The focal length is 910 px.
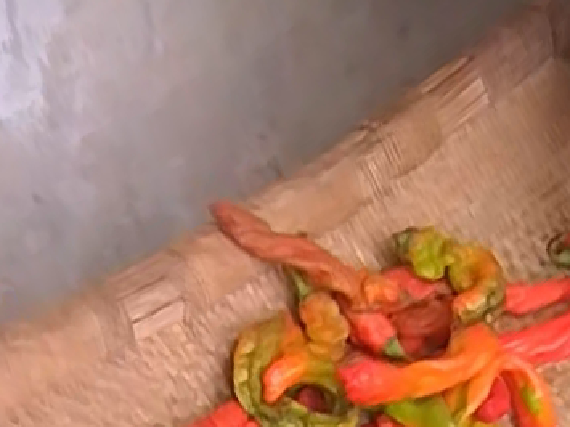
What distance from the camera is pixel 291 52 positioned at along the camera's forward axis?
3.800 ft

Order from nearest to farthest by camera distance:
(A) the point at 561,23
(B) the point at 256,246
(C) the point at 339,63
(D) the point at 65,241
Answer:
(B) the point at 256,246 → (A) the point at 561,23 → (D) the point at 65,241 → (C) the point at 339,63

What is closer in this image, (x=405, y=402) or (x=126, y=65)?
(x=405, y=402)

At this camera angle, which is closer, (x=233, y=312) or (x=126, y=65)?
(x=233, y=312)

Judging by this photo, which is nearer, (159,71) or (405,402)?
(405,402)

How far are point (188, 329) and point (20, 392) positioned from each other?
3.72 inches

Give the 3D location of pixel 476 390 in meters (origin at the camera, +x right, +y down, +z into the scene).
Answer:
(0.104, 0.096, 0.493)

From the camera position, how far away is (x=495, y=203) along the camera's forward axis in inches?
24.86

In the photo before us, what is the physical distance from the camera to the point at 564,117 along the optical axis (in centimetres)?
68.6

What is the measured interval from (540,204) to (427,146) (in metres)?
0.105

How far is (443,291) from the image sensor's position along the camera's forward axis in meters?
0.561

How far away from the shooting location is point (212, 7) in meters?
0.983

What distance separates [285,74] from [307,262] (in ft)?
2.263

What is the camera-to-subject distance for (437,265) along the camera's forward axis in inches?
21.65

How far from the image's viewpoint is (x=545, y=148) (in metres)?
0.672

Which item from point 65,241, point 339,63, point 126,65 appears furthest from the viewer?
point 339,63

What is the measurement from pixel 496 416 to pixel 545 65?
0.297 meters

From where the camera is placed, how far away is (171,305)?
48.5cm

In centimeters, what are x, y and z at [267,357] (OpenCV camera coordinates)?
(-0.9, 7.5, 47.8)

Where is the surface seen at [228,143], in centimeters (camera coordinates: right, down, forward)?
(-6.7, -8.4, 110.0)

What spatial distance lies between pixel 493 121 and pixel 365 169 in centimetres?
12.7

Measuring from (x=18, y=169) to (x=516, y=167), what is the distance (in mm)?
502

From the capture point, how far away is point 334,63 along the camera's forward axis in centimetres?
125.0
